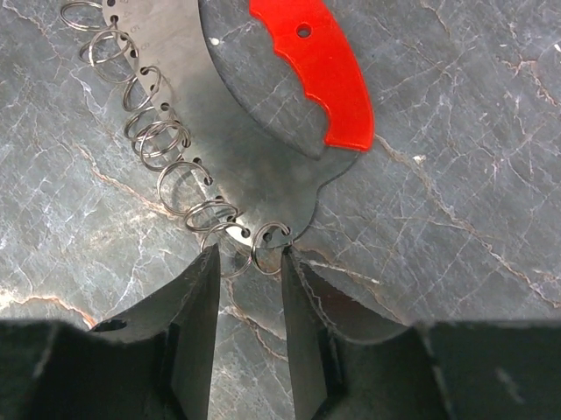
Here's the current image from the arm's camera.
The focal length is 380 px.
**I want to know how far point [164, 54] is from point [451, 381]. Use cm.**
It's about 17.9 centimetres.

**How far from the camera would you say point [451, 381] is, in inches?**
Roughly 1.2 inches from the viewpoint.

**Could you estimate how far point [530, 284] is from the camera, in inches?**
It's 6.4 inches away.

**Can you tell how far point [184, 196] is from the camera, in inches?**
Roughly 6.6 inches from the viewpoint.

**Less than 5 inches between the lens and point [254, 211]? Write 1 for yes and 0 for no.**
0

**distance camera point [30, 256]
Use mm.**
168 millimetres, roughly.

